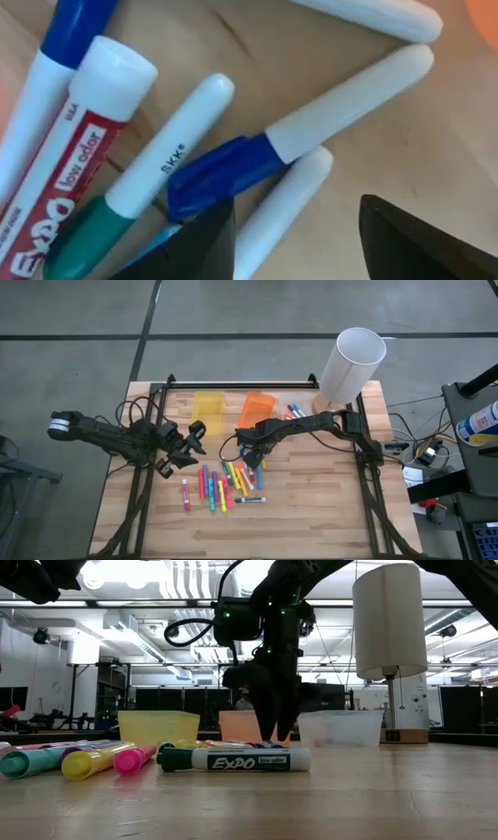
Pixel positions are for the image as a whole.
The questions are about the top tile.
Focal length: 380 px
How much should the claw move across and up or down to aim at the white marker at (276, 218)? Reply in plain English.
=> Shift it 0.8 cm left and 0.6 cm down.
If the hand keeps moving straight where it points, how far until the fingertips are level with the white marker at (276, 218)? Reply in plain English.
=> Close to 0.9 cm.
